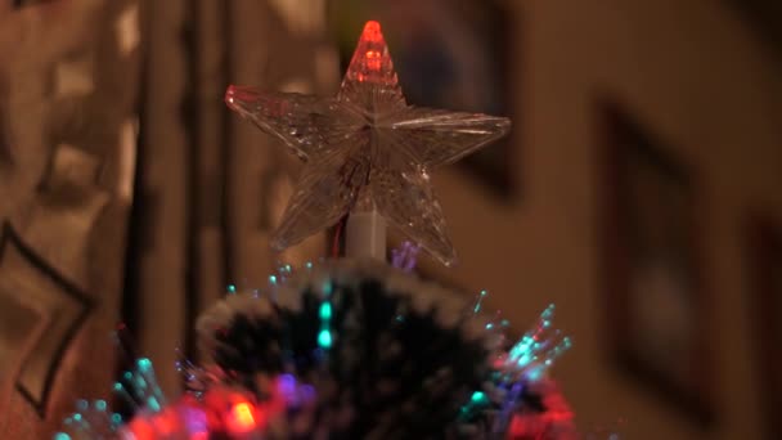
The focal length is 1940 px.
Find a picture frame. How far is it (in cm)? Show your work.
Pixel: (654, 268)
Endpoints: (620, 106), (679, 412)
Size in the image = sqrt((679 - 620)**2 + (412 - 106)**2) = 312 px
Physical size ~ 39.4 cm
Depth = focal length * physical size / size in the image = 1940 * 39.4 / 312 = 245.0 cm
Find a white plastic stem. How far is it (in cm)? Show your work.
Pixel: (365, 236)
Endpoints: (364, 211), (367, 256)
Size in the image = sqrt((367 - 364)**2 + (256 - 211)**2) = 45 px
Physical size ~ 2.1 cm
Depth = focal length * physical size / size in the image = 1940 * 2.1 / 45 = 90.5 cm
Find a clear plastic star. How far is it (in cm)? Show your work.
Pixel: (367, 148)
Endpoints: (228, 104), (498, 138)
Size in the image = sqrt((498 - 228)**2 + (138 - 104)**2) = 272 px
Physical size ~ 13.7 cm
Depth = focal length * physical size / size in the image = 1940 * 13.7 / 272 = 97.7 cm
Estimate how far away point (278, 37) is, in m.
1.282
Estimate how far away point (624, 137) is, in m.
2.431
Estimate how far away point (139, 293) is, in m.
1.145
